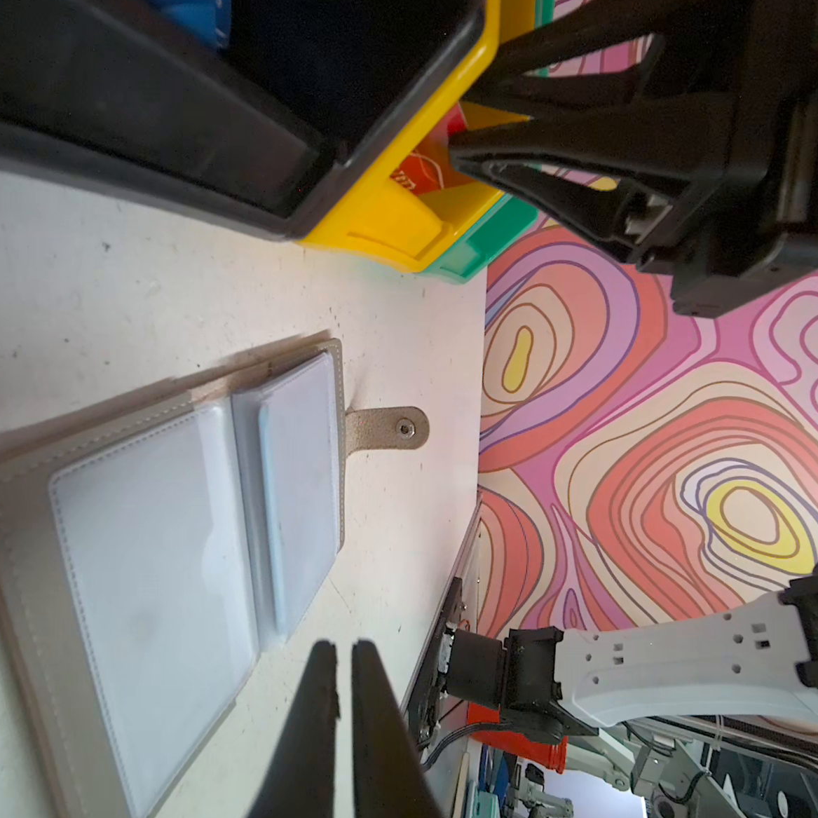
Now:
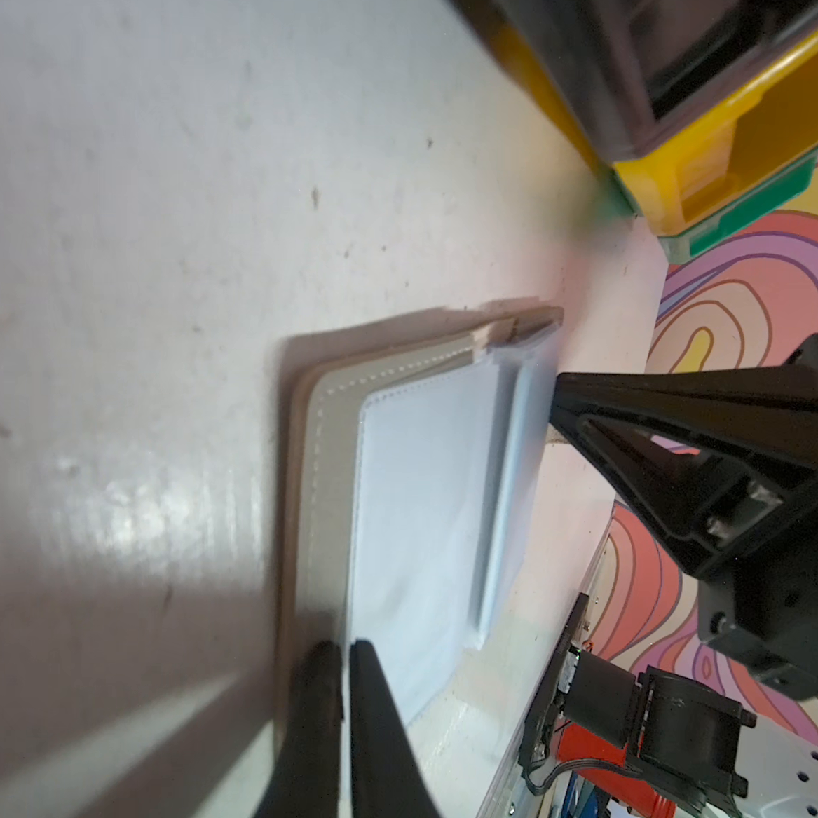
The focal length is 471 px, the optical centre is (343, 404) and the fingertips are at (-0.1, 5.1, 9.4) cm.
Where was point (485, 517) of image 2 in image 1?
[251, 536]
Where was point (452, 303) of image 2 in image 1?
[179, 366]
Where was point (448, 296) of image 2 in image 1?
[170, 361]
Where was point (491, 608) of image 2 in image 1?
[286, 610]
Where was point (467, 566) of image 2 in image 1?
[235, 581]
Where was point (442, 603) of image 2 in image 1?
[211, 618]
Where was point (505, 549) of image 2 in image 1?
[287, 556]
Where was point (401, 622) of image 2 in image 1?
[168, 650]
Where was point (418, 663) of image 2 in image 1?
[197, 677]
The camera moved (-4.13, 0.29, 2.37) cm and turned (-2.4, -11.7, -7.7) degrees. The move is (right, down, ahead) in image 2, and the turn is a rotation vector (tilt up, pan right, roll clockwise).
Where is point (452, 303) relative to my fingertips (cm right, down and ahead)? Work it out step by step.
Match in image 1: (179, 366)
Lens distortion: small
Corrected for the turn = (179, 366) rotated by (2.4, 11.7, 7.7) degrees = (288, 334)
Parallax in x = 288 - 452 = -164 px
Pixels from centre = 288 - 343 = -55 px
Depth = (focal length * move right - pixels from centre * move ahead) / parallax = (471 * (-4.13) - (-55) * 2.37) / (-164) = (-1945.23 - (-130.35)) / (-164) = -1814.88 / (-164) = 11.1 cm
Right of the camera ≈ 2.6 cm
Down from the camera ≈ -2.2 cm
From the fingertips = (right, down, depth) - fingertips = (2.6, -2.2, 11.1) - (-0.1, 5.1, 9.4) = (2.7, -7.3, 1.7) cm
If I closed now, would that point be between the fingertips? no
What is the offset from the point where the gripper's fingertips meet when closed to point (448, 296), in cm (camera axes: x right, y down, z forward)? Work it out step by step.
Match in image 1: (170, 361)
Lens distortion: small
Corrected for the turn = (170, 361) rotated by (2.4, 11.7, 7.7) degrees = (280, 328)
Parallax in x = 280 - 448 = -168 px
Pixels from centre = 280 - 343 = -63 px
Depth = (focal length * move right - pixels from centre * move ahead) / parallax = (471 * (-4.13) - (-63) * 2.37) / (-168) = (-1945.23 - (-149.31)) / (-168) = -1795.92 / (-168) = 10.7 cm
Right of the camera ≈ 2.4 cm
Down from the camera ≈ -2.3 cm
From the fingertips = (right, down, depth) - fingertips = (2.4, -2.3, 10.7) - (-0.1, 5.1, 9.4) = (2.5, -7.4, 1.3) cm
If I closed now, would that point be between the fingertips? no
